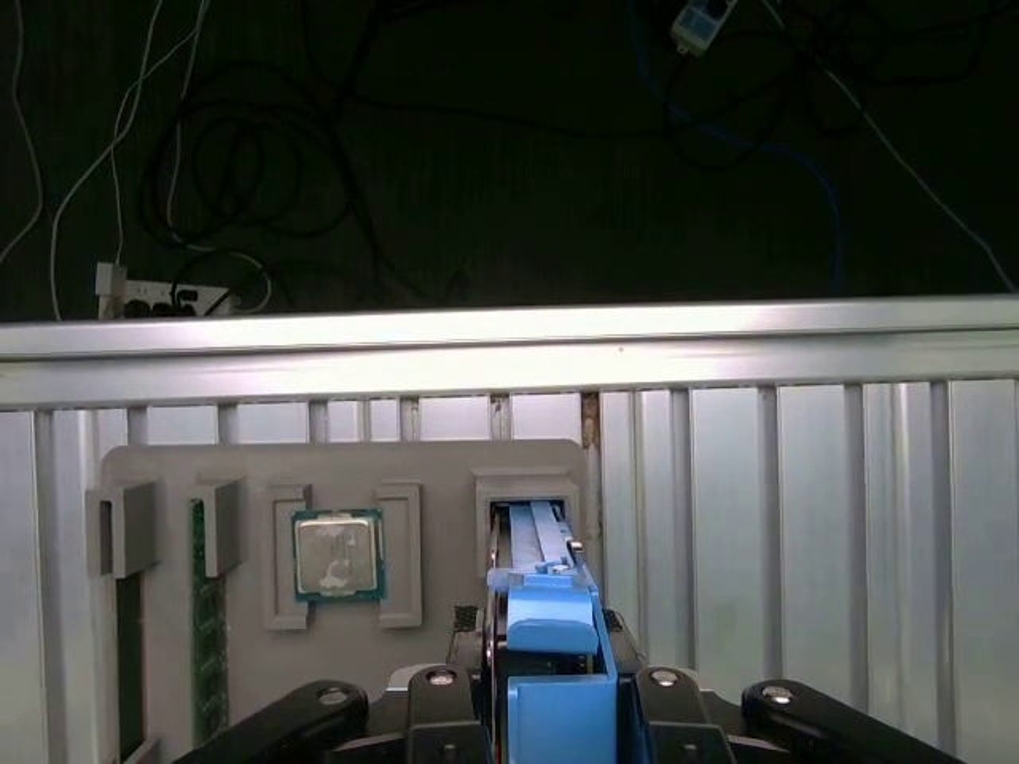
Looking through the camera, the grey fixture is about 0.26 m away.
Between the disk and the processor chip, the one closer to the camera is the disk.
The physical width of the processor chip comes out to 0.04 m.
